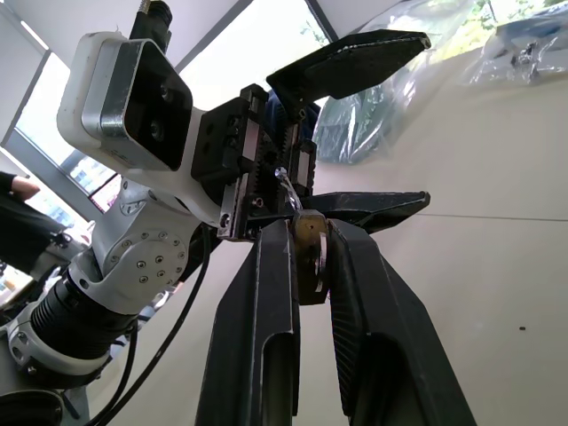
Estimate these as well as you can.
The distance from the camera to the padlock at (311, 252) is 0.090 metres.
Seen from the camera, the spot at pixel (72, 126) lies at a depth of 0.119 metres.
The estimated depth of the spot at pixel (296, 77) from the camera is 0.159 metres.
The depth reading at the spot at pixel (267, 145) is 0.163 metres.
